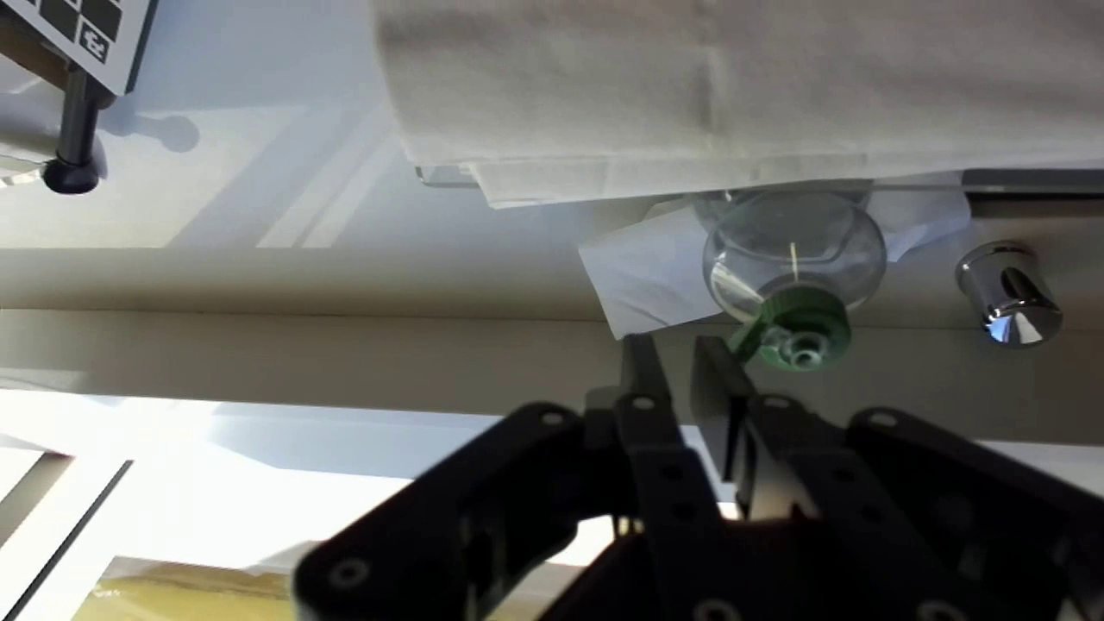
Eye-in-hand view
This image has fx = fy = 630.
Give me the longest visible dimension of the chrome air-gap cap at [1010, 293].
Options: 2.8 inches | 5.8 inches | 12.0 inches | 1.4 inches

2.8 inches

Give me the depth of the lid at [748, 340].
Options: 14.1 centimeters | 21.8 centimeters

21.8 centimeters

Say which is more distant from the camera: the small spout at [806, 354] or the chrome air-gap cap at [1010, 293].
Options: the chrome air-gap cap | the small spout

the chrome air-gap cap

